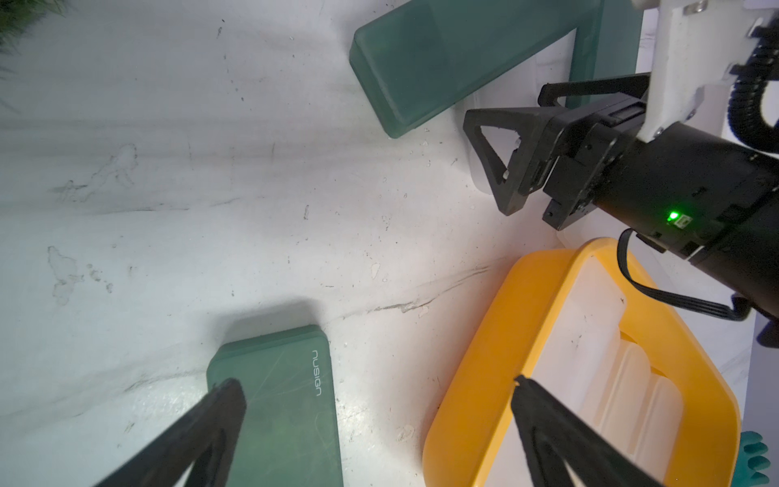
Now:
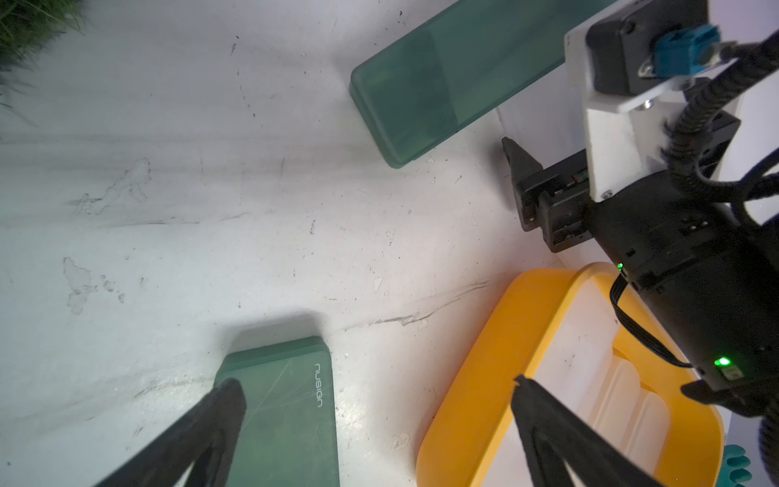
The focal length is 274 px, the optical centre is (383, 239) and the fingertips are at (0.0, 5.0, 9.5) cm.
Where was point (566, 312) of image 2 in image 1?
[568, 292]
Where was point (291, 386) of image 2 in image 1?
[288, 375]
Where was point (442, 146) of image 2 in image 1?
[439, 125]
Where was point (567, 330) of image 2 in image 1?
[571, 310]
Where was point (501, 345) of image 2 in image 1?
[504, 330]
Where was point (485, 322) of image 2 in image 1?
[488, 309]
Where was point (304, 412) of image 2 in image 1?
[302, 401]
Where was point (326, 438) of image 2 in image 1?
[327, 428]
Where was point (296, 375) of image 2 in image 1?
[293, 362]
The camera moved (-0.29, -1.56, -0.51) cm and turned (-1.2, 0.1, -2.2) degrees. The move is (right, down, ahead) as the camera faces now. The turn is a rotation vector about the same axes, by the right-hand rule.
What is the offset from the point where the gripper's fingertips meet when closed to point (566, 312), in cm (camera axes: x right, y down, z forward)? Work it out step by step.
In image 1: (568, 292)
Lens distortion: small, but non-square pixels can throw off triangulation
Estimated depth ≈ 20.2 cm
Right of the camera ≈ 13.5 cm
Down from the camera ≈ 5.0 cm
From the fingertips = (right, down, depth) - fingertips = (13.5, 5.0, 20.2) - (0.0, 5.0, 9.5) = (13.5, 0.0, 10.7) cm
Between the fingers? no
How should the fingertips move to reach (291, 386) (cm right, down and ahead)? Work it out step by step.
In image 1: (288, 375)
Lens distortion: small
Corrected for the turn = (288, 375) rotated by (1.2, -0.1, 2.2) degrees = (283, 364)
Disparity in y = 364 - 386 = -22 px
Pixels from centre = 364 - 239 = 125 px
Depth = (focal length · move down - pixels from centre · move ahead) / disparity = (274 · (-1.56) - 125 · (-0.51)) / (-22) = (-427.44 - (-63.75)) / (-22) = -363.69 / (-22) = 16.5 cm
Right of the camera ≈ -5.6 cm
Down from the camera ≈ 8.3 cm
From the fingertips = (right, down, depth) - fingertips = (-5.6, 8.3, 16.5) - (0.0, 5.0, 9.5) = (-5.6, 3.3, 7.0) cm
Between the fingers? no
